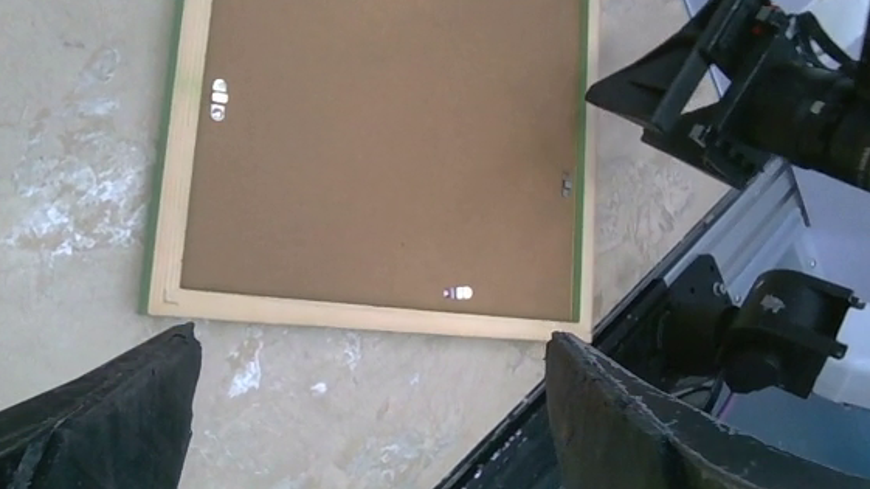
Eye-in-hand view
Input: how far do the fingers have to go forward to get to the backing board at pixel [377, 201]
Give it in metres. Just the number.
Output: 0.227
